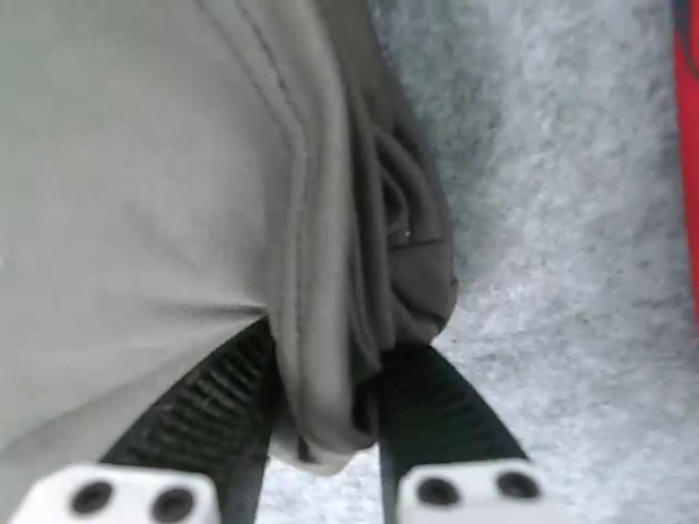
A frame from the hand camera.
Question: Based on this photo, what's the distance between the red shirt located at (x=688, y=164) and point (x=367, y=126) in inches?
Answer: roughly 2.4 inches

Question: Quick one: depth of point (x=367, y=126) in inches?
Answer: The depth is 3.5 inches.

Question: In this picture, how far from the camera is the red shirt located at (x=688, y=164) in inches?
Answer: Roughly 3.7 inches from the viewpoint.

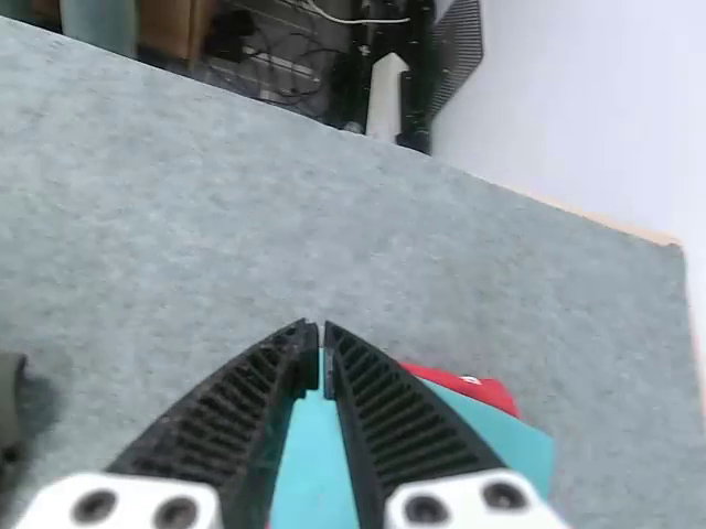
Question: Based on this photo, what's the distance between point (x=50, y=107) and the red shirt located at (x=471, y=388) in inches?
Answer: roughly 13.7 inches

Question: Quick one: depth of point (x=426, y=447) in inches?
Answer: The depth is 3.5 inches.

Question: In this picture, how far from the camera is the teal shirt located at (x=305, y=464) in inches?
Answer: Roughly 10.9 inches from the viewpoint.

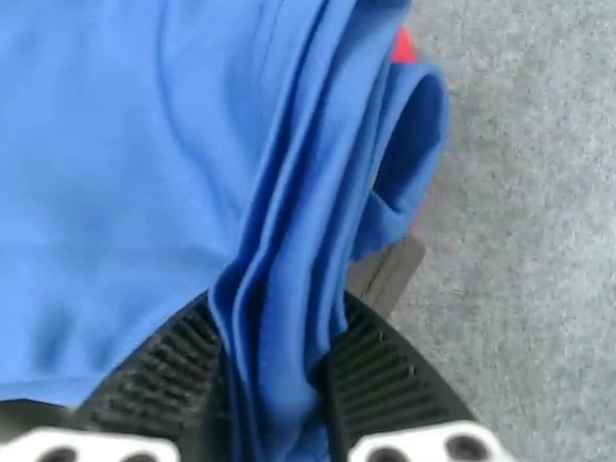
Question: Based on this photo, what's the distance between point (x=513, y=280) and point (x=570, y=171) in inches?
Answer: roughly 2.3 inches

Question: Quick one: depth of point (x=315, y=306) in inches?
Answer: The depth is 4.1 inches.

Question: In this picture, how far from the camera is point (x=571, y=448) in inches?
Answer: Roughly 10.0 inches from the viewpoint.

